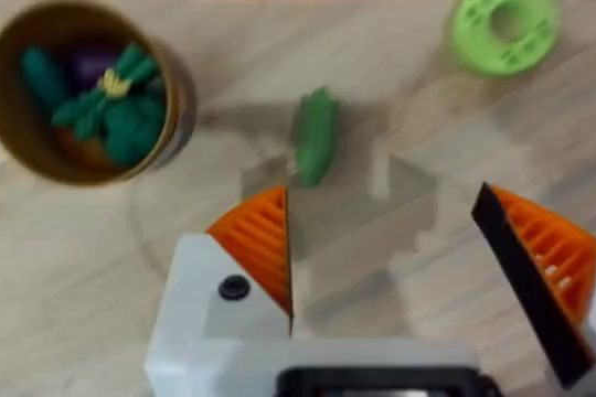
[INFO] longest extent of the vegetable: 92 millimetres
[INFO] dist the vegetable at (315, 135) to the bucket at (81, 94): 212 millimetres
